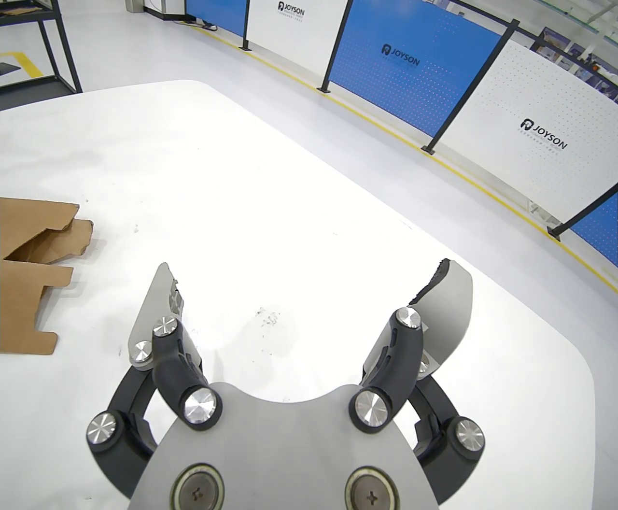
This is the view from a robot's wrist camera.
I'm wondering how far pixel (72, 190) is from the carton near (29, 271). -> ~143 millimeters
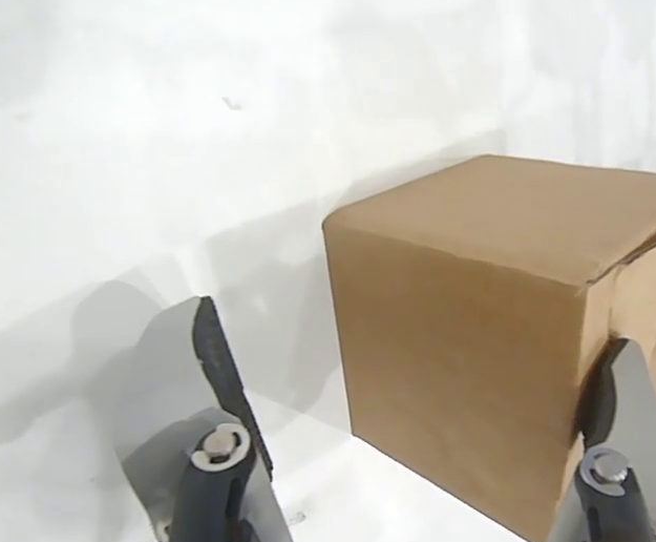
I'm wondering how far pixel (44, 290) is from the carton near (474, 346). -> ~92 millimeters
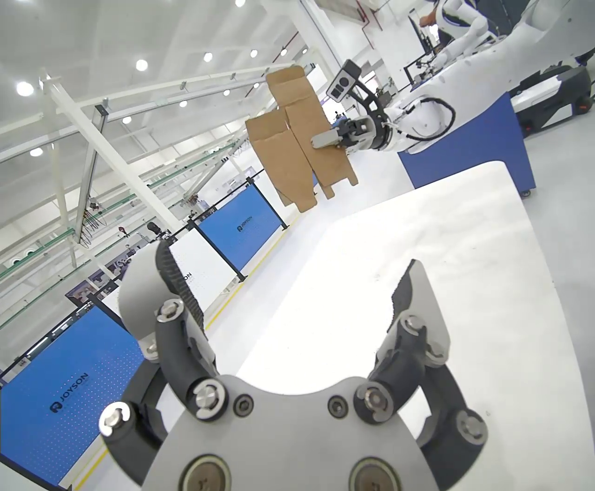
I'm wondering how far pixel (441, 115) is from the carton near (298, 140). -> ~281 millimeters
